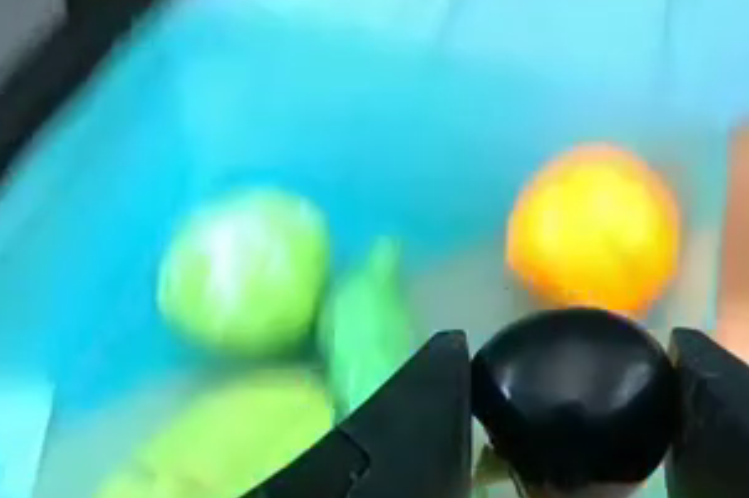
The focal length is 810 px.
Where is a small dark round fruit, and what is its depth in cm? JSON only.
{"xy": [574, 377], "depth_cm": 8.9}
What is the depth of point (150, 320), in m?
0.259
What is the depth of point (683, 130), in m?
0.342
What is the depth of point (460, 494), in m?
0.085
